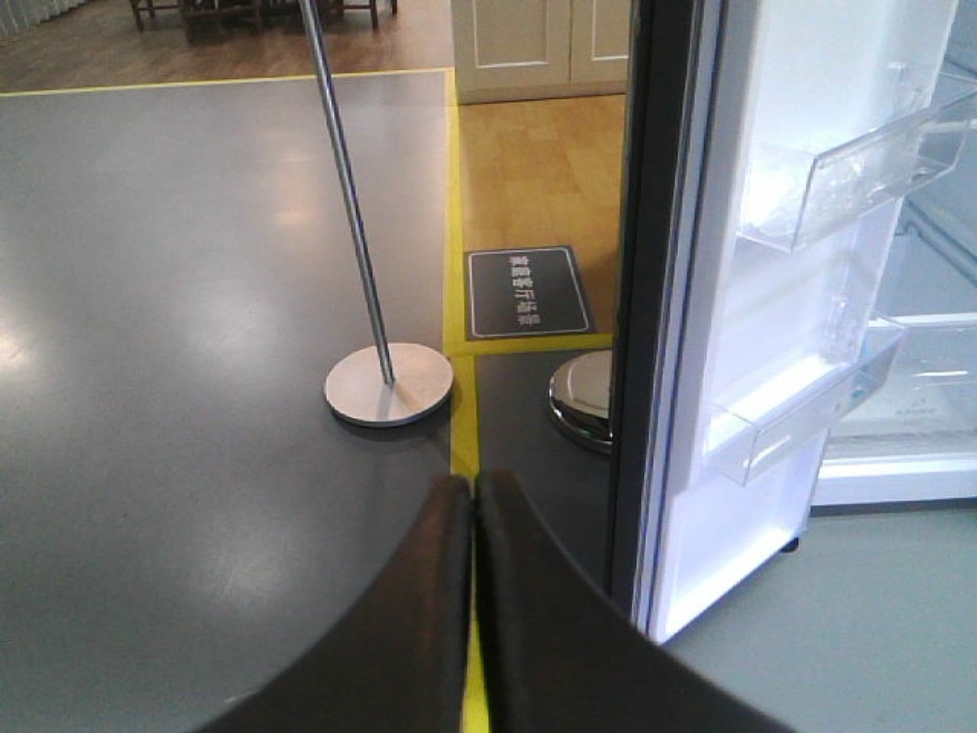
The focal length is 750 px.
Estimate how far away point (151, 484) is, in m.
1.434
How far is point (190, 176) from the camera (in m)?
2.794
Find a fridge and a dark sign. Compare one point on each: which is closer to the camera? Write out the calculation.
Fridge: at (791, 377), depth ≈ 87.2 cm
Dark sign: at (524, 290), depth ≈ 192.2 cm
Compare the depths: 87.2 < 192.2
Answer: fridge
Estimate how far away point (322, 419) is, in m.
1.555
